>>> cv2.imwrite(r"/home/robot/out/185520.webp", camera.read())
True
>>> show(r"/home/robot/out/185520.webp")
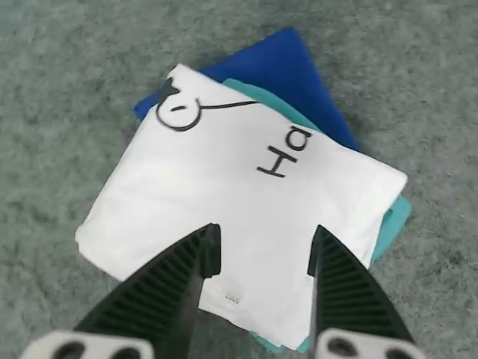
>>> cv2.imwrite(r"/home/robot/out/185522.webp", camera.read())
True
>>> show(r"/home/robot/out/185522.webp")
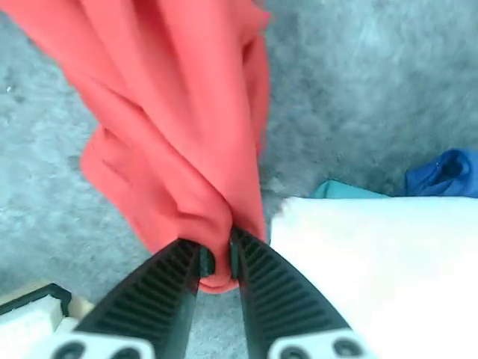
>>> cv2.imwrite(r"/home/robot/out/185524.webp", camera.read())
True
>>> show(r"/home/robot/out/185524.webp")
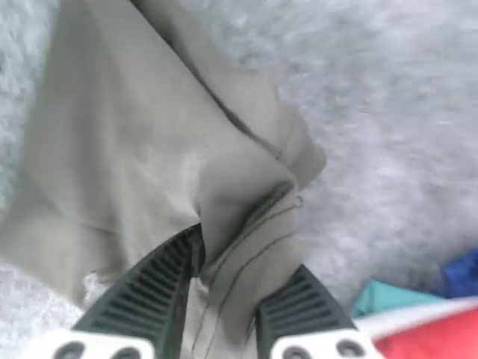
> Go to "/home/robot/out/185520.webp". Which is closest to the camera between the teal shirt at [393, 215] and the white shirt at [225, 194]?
It's the white shirt.
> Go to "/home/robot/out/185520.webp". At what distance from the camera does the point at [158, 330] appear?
It's 82 mm away.
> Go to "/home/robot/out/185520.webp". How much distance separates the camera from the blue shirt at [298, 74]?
260 mm.
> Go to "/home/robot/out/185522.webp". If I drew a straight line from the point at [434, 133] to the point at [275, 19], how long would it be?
Estimated: 111 mm.
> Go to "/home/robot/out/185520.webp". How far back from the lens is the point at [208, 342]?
That's 264 mm.
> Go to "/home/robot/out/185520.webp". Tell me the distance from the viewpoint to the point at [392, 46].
Close to 291 mm.
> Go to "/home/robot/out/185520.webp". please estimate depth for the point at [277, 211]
About 194 mm from the camera.
